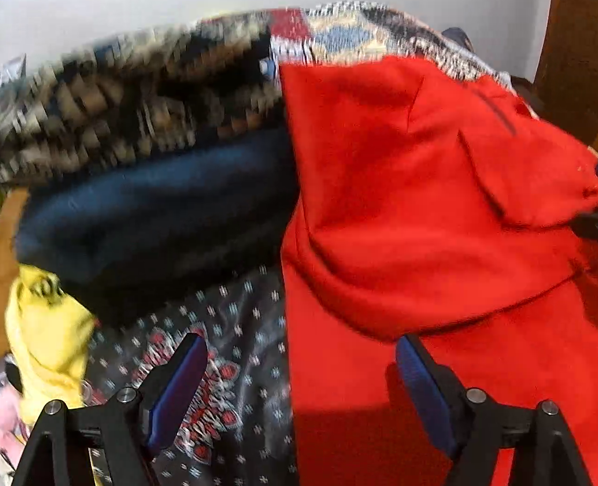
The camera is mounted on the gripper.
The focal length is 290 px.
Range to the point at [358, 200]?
20.9 centimetres
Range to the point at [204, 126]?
16.7 centimetres
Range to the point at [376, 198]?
21.4 centimetres
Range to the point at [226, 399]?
17.7 centimetres
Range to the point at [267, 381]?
18.7 centimetres
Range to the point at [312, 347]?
18.1 centimetres
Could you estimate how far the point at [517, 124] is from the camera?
27.3 centimetres
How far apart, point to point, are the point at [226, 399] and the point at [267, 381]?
3.3 centimetres
